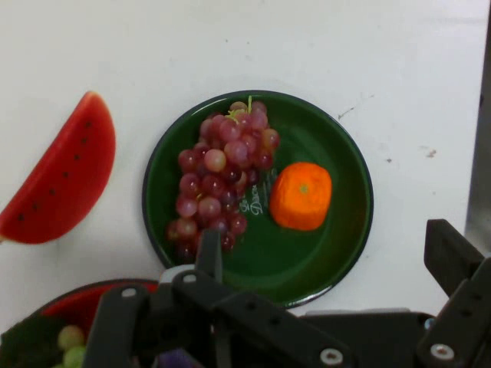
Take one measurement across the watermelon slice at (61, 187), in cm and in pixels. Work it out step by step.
Real span ≈ 14.0 cm
Edges: (23, 243), (111, 118)
Apparent span = √((111 − 23)² + (243 − 118)²) = 153 px
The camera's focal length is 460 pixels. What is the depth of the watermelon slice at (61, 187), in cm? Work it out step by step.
Distance = focal length × real span / apparent span = 460 × 14.0 / 153 = 42.1 cm
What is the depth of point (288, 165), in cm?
49.4
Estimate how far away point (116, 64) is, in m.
0.530
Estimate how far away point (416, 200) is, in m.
0.489
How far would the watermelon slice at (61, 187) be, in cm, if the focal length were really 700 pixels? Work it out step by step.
Distance = focal length × real span / apparent span = 700 × 14.0 / 153 = 64.1 cm
